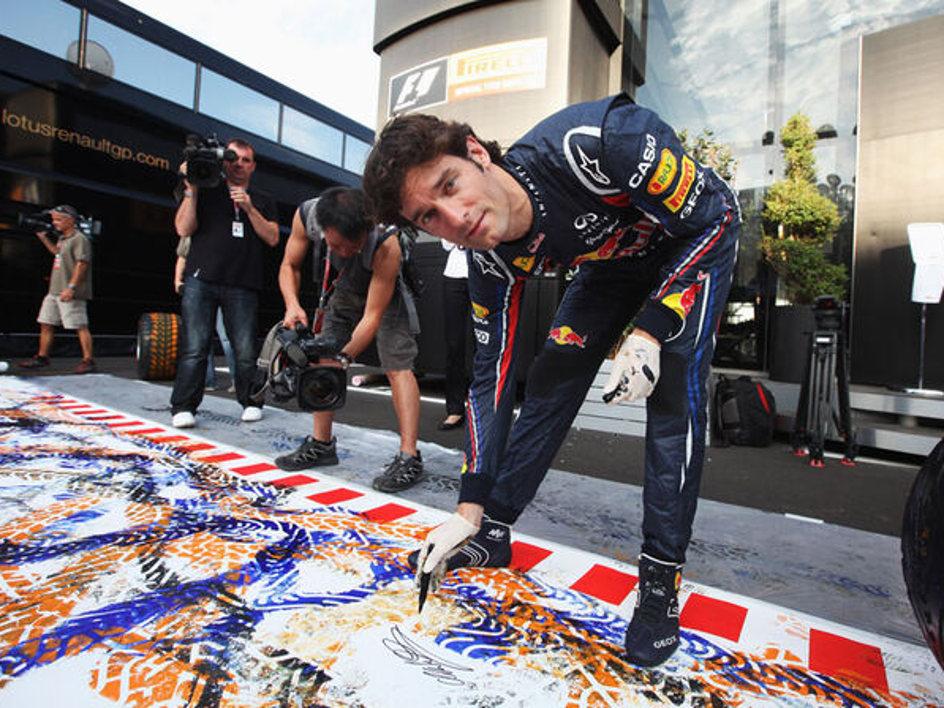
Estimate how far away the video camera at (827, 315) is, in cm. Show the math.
Edges: (828, 294), (828, 331)
Real size ~ 20.5 cm
Size in pixels = 331 - 294 = 37 px
Focal length ~ 490 px
Depth = focal length * real size / size in pixels = 490 * 20.5 / 37 = 271.5 cm
